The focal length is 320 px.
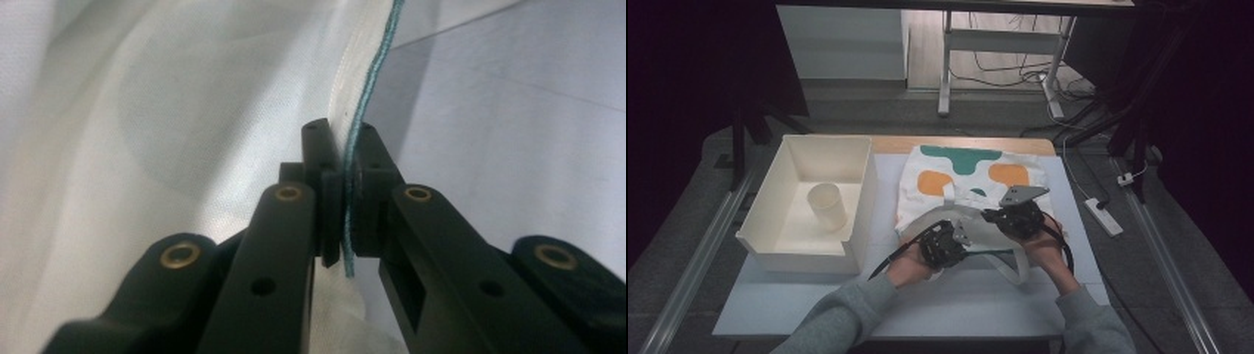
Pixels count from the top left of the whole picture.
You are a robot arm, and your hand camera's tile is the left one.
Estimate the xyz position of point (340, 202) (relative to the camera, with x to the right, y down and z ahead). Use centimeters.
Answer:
(0.7, 0.7, 8.7)

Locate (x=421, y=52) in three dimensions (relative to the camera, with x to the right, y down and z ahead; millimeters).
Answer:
(47, -54, 137)

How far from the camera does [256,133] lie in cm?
13.1

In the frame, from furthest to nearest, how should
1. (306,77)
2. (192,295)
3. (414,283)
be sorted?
(306,77)
(414,283)
(192,295)

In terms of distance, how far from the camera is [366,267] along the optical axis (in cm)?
10.8

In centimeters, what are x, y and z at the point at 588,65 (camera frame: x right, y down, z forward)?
(11.6, -4.7, 13.4)

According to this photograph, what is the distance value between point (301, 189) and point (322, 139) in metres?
0.028

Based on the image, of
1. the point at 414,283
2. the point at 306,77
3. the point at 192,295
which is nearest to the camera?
the point at 192,295

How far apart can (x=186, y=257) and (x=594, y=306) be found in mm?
70

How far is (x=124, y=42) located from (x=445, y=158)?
150mm

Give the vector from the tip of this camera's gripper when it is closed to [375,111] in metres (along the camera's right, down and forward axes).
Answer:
(0.021, -0.023, 0.025)

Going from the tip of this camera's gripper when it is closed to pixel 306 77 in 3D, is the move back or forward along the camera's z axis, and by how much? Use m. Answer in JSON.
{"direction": "forward", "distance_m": 0.025}

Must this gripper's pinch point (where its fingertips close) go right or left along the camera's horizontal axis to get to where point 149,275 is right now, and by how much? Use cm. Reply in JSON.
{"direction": "left", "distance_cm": 3.4}

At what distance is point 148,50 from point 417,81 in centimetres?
11.9

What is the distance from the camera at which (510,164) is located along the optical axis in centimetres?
12.7

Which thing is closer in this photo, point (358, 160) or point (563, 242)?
point (563, 242)

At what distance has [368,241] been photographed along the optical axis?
8.9cm

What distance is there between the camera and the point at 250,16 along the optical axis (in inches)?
5.67

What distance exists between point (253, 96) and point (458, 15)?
3.80 inches

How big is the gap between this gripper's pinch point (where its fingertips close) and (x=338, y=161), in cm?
1.7

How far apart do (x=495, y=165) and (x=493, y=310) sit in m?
0.095

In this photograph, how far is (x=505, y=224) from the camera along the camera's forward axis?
0.122 meters

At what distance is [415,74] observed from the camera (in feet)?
0.446

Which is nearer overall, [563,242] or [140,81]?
[563,242]

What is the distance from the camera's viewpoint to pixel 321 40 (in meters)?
0.134

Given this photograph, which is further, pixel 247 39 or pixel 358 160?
pixel 247 39

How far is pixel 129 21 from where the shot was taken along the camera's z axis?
144mm
